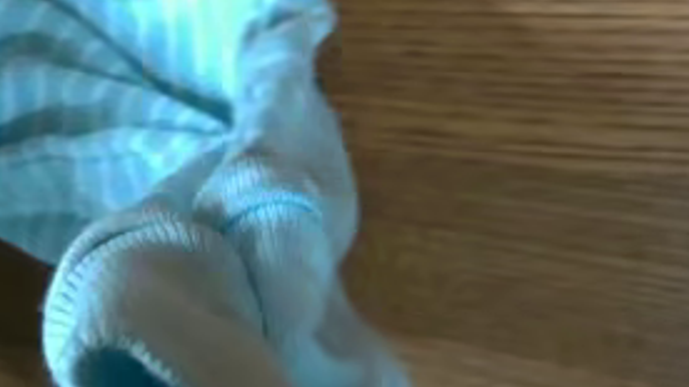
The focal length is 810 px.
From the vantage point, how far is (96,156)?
222mm

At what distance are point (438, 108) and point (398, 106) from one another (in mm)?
10

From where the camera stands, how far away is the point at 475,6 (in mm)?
190

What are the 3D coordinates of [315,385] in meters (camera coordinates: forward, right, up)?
(0.093, -0.003, -0.021)

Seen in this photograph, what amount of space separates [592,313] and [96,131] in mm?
139

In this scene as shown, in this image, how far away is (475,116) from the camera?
197mm

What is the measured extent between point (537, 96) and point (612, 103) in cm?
1.7

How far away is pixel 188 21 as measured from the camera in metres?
0.210

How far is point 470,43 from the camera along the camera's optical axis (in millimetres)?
193

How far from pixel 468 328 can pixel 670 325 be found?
0.048 meters

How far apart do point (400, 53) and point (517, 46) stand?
2.9 centimetres

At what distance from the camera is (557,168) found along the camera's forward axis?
0.194 m

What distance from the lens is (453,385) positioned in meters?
0.219

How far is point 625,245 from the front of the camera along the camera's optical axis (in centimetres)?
19.3

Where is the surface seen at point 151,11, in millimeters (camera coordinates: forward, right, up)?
(213, -52, 49)

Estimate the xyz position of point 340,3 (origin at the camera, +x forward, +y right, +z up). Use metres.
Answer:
(0.202, -0.001, 0.048)

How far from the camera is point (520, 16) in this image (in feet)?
0.615
